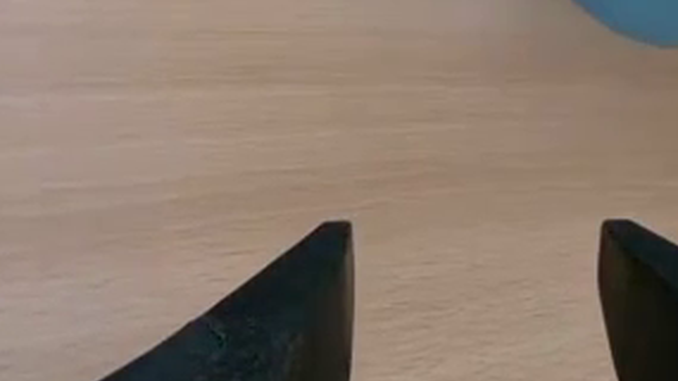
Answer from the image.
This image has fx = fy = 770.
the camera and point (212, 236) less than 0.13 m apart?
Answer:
No.
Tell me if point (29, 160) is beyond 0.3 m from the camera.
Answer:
No.
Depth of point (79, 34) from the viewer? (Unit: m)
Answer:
0.225 m.
